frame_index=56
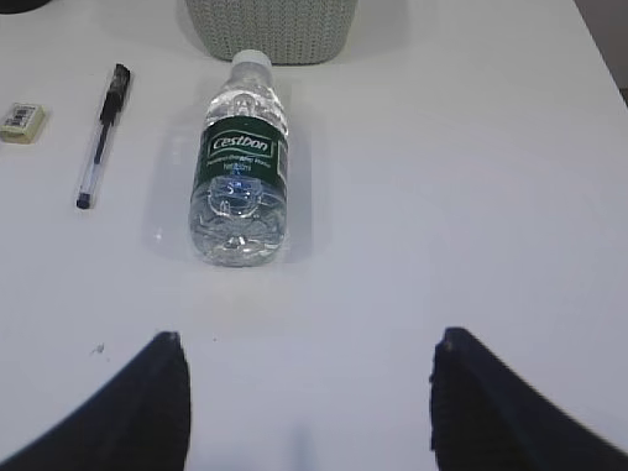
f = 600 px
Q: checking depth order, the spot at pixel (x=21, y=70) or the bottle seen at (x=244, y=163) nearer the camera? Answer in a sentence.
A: Depth-wise, of the spot at pixel (x=21, y=70) and the bottle seen at (x=244, y=163), the nearer is the bottle seen at (x=244, y=163).
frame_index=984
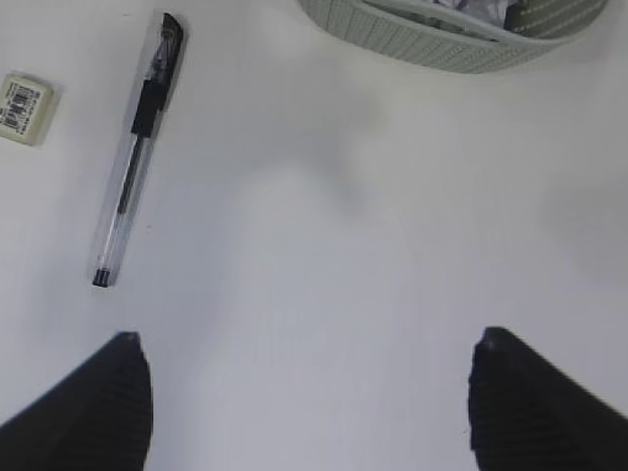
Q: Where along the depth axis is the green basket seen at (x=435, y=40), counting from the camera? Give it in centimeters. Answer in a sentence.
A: The camera is separated from the green basket seen at (x=435, y=40) by 27.6cm.
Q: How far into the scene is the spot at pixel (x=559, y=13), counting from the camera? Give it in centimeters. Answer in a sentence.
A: In this image, the depth of the spot at pixel (x=559, y=13) is roughly 29.6cm.
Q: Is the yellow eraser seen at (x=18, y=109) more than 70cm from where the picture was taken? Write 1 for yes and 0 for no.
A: 0
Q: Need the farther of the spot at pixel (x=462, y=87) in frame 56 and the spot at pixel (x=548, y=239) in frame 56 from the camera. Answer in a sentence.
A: Between the spot at pixel (x=462, y=87) in frame 56 and the spot at pixel (x=548, y=239) in frame 56, the more distant from the lens is the spot at pixel (x=462, y=87) in frame 56.
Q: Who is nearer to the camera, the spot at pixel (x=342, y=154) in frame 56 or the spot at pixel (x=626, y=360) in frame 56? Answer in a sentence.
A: Of the spot at pixel (x=342, y=154) in frame 56 and the spot at pixel (x=626, y=360) in frame 56, the lower depth value goes to the spot at pixel (x=626, y=360) in frame 56.
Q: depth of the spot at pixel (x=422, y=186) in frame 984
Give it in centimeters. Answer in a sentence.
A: The distance between the lens and the spot at pixel (x=422, y=186) in frame 984 is 34.4cm.
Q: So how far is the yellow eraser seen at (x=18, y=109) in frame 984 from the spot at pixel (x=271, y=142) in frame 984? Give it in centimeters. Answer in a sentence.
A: The distance separating the yellow eraser seen at (x=18, y=109) in frame 984 and the spot at pixel (x=271, y=142) in frame 984 is roughly 13.1cm.
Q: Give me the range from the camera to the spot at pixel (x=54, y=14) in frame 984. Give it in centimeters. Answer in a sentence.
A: Relative to the camera, the spot at pixel (x=54, y=14) in frame 984 sits at a depth of 32.8cm.
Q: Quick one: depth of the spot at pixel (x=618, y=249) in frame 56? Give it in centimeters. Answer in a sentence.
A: The spot at pixel (x=618, y=249) in frame 56 lies at roughly 41.3cm from the camera.
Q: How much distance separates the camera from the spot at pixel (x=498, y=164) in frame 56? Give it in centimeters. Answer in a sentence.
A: The scene depth at the spot at pixel (x=498, y=164) in frame 56 is 45.8cm.
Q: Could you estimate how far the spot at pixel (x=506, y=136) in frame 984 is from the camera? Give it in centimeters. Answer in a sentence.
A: The scene depth at the spot at pixel (x=506, y=136) in frame 984 is 35.0cm.
